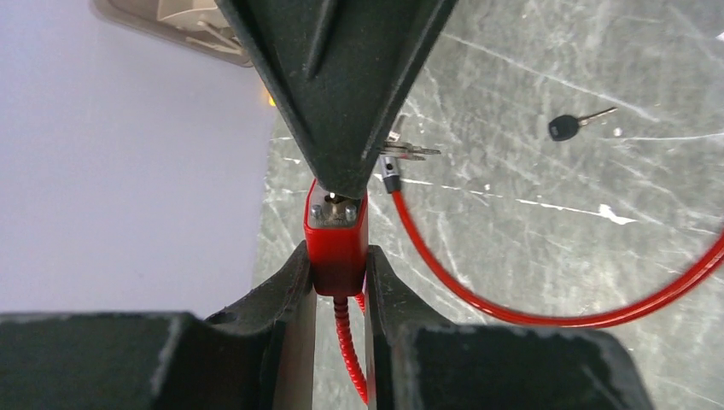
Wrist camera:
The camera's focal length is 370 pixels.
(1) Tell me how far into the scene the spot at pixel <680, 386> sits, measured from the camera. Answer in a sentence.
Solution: It's roughly 334 millimetres from the lens.
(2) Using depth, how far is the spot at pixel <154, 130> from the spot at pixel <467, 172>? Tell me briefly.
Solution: 481 millimetres
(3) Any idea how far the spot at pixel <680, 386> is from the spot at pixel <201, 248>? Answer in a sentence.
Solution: They're about 684 millimetres apart.
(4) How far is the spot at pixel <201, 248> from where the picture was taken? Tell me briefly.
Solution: Estimated at 675 millimetres.
